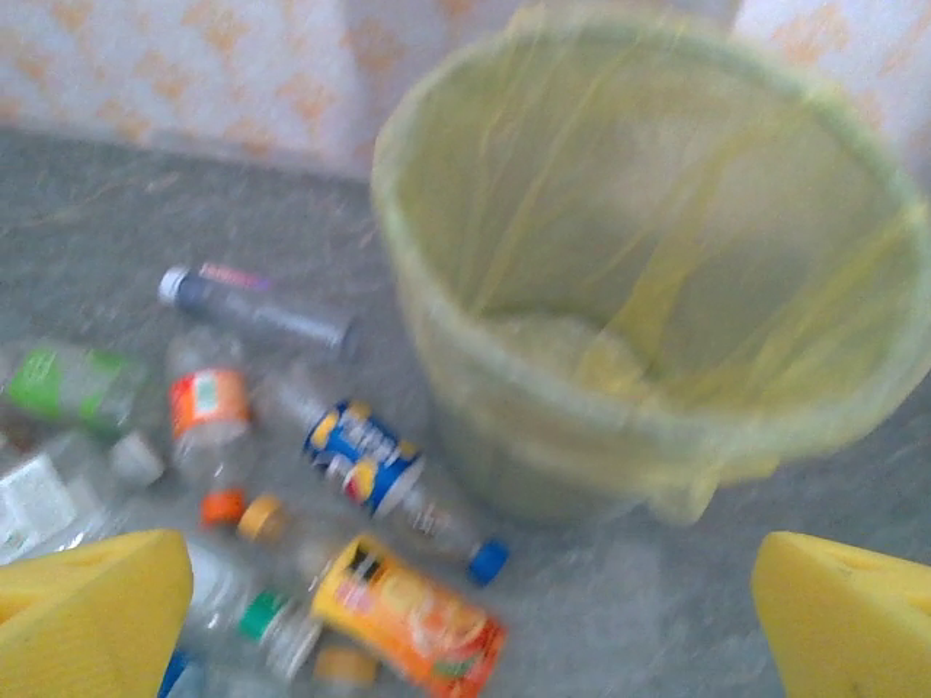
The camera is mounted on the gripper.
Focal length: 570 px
the orange bottle at (415, 618) offset from fingertips (millimeters; use signs: + is right and down and forward)	[-37, 251, 186]
sideways move to the blue-labelled bottle at (367, 463) (millimeters; count right as positive)	-77
forward end effector travel left to the blue-labelled bottle at (367, 463) (millimeters)	267
